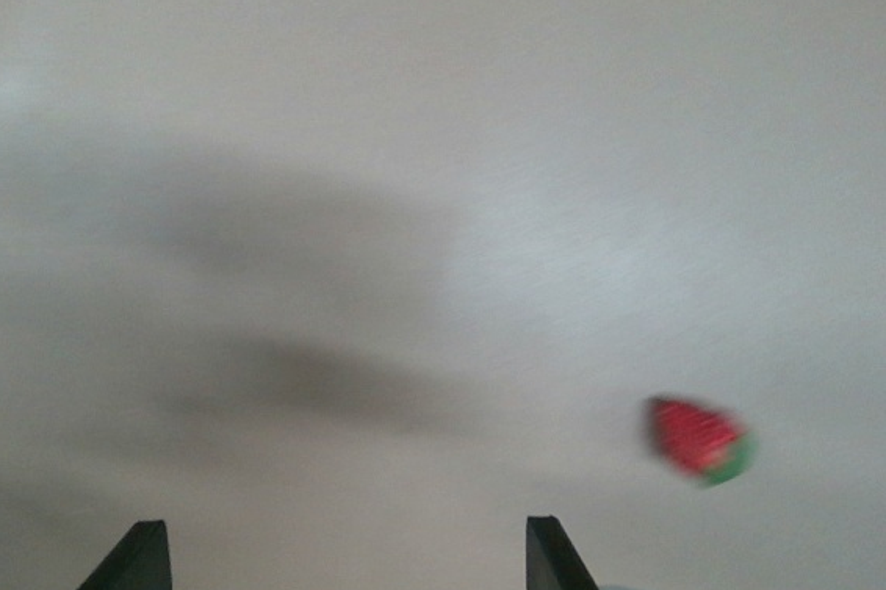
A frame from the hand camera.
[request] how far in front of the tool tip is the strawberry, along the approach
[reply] around 9.2 centimeters
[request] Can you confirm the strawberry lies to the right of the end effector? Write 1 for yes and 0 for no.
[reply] 1
